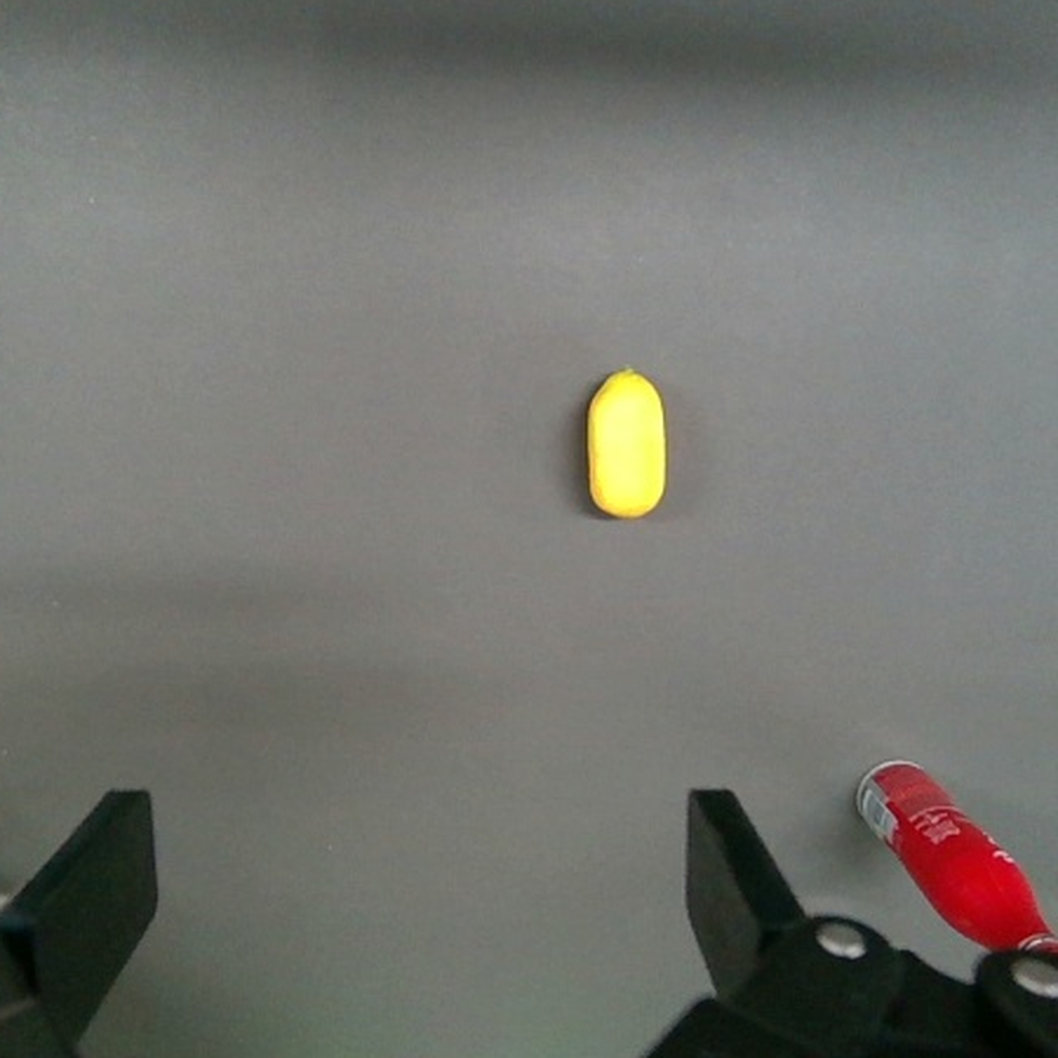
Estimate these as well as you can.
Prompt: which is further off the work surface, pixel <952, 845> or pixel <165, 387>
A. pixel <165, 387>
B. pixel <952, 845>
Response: B.

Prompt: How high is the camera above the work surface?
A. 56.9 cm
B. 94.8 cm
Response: A.

